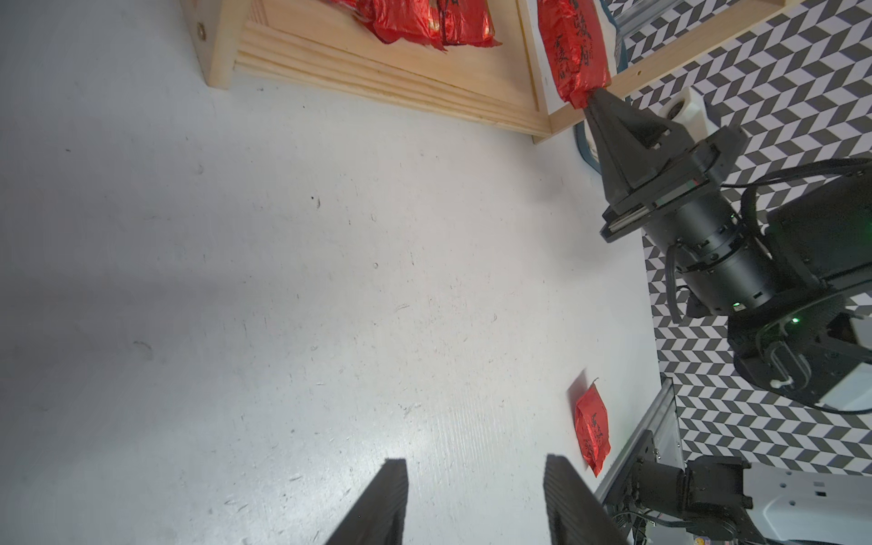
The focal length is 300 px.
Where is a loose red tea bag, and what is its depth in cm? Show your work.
Pixel: (592, 427)
Endpoints: (587, 389), (597, 477)
Apparent span = √((597 − 587)² + (477 − 389)²) = 89 px
Real span ≈ 10.4 cm
Distance from the camera = focal length × real span / apparent span = 300 × 10.4 / 89 = 35.1 cm
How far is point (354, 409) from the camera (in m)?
0.186
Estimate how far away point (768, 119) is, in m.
0.545
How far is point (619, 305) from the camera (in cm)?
51.4
